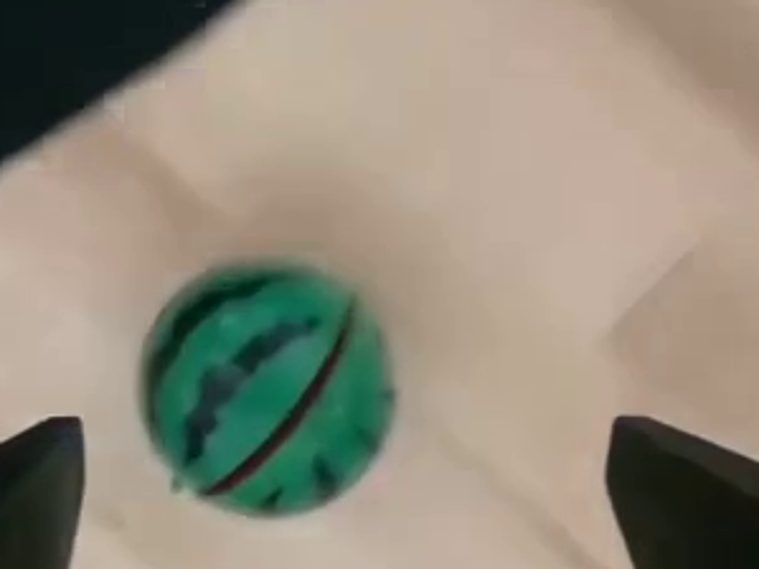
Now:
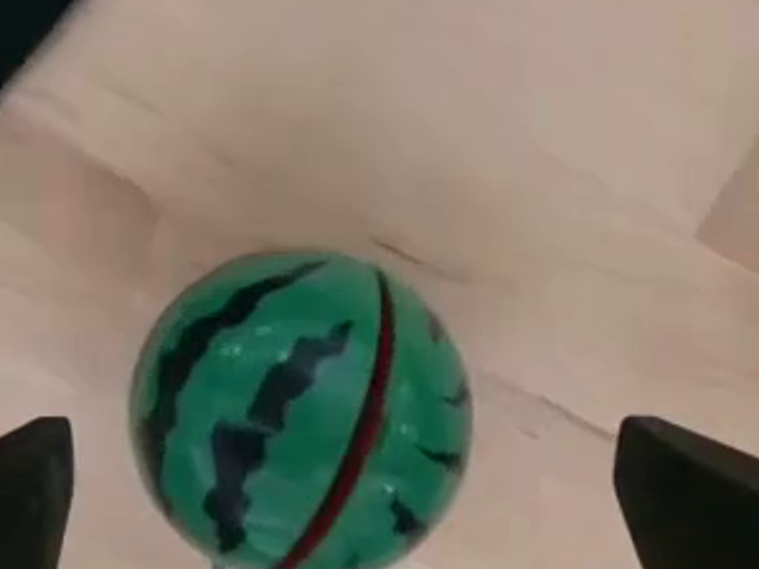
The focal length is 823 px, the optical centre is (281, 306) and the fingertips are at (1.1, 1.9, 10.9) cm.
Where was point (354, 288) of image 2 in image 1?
[329, 297]
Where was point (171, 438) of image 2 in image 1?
[170, 370]
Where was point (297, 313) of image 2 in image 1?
[283, 303]
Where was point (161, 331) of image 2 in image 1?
[183, 296]
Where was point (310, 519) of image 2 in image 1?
[251, 452]
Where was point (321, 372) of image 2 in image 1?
[289, 347]
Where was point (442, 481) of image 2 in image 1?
[360, 457]
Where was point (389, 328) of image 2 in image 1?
[346, 333]
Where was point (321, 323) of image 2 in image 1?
[298, 314]
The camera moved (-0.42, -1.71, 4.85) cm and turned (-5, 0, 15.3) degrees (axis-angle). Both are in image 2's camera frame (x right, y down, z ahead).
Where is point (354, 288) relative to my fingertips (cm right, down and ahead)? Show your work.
In image 1: (329, 297)
Lens distortion: small
With the camera's turn undone = (329, 297) rotated by (5, 0, -15.3) degrees = (316, 213)
Parallax in y = 213 - 288 = -75 px
Pixels from centre = 213 - 306 = -93 px
Depth = (focal length · move down - pixels from centre · move ahead) / parallax = (823 · (-1.71) - (-93) · 4.85) / (-75) = (-1407.33 - (-451.05)) / (-75) = -956.28 / (-75) = 12.8 cm
Right of the camera = (x - centre x) · depth / focal length = (354 - 281) · 12.8 / 823 = 1.1 cm
Down from the camera = (y - centre y) · depth / focal length = (288 - 306) · 12.8 / 823 = -0.3 cm
Offset = (right, down, depth) - fingertips = (1.1, -0.3, 12.8) - (1.1, 1.9, 10.9) = (0.0, -2.2, 1.9) cm
Would the fingertips close on that exact spot? no
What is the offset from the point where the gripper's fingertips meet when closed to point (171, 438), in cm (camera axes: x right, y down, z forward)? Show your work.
In image 1: (170, 370)
Lens distortion: small
With the camera's turn undone = (170, 370) rotated by (5, 0, -15.3) degrees = (182, 326)
Parallax in y = 326 - 438 = -112 px
Pixels from centre = 326 - 306 = 20 px
Depth = (focal length · move down - pixels from centre · move ahead) / parallax = (823 · (-1.71) - 20 · 4.85) / (-112) = (-1407.33 - 97) / (-112) = -1504.33 / (-112) = 13.4 cm
Right of the camera = (x - centre x) · depth / focal length = (171 - 281) · 13.4 / 823 = -1.8 cm
Down from the camera = (y - centre y) · depth / focal length = (438 - 306) · 13.4 / 823 = 2.1 cm
Offset = (right, down, depth) - fingertips = (-1.8, 2.1, 13.4) - (1.1, 1.9, 10.9) = (-2.9, 0.2, 2.5) cm
Would the fingertips close on that exact spot? no
